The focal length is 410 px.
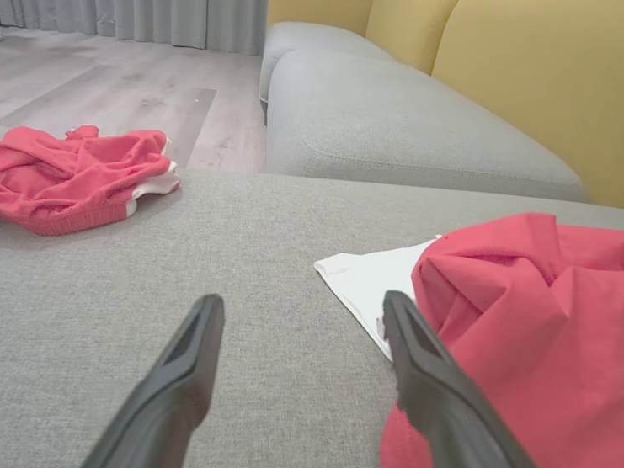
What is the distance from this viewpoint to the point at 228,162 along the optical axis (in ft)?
4.850

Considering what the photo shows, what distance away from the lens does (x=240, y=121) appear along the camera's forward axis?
6.311 feet

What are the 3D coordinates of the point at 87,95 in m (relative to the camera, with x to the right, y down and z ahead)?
(-1.056, -0.651, 1.940)

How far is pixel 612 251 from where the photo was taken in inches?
10.89

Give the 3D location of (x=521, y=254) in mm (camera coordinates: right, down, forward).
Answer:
(116, 12, 229)

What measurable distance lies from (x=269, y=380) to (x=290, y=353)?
0.023 metres

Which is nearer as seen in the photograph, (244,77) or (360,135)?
(360,135)

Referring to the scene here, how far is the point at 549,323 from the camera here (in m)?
0.179

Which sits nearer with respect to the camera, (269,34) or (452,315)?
(452,315)

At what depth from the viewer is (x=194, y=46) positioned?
356.8 centimetres

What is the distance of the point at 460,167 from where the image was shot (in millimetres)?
721

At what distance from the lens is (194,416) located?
0.256 ft

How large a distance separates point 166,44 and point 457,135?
3399 mm

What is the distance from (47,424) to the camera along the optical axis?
179 mm

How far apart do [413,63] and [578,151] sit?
3.617ft

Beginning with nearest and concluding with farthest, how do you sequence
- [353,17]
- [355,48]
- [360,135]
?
[360,135], [355,48], [353,17]

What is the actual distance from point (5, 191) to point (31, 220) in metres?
0.051

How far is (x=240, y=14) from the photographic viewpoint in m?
3.511

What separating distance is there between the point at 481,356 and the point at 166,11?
3964 millimetres

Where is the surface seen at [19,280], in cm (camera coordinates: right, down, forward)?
(-19.0, 3.0, 25.7)

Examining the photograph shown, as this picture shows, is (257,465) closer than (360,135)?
Yes

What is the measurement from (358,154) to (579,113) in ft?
1.727

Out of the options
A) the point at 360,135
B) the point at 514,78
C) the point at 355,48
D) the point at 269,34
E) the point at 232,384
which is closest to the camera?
the point at 232,384
